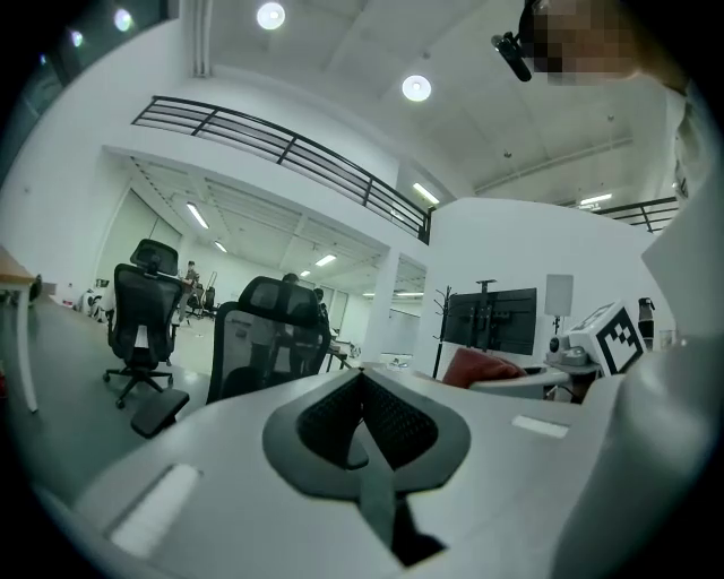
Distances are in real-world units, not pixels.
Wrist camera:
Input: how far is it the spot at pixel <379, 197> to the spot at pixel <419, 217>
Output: 1.10 meters
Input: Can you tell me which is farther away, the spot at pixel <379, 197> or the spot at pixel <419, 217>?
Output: the spot at pixel <419, 217>
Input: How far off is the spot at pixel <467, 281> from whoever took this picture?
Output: 2.34 meters
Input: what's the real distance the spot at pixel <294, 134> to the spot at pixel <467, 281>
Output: 3.58 meters
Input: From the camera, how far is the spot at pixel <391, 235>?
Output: 2.77 meters
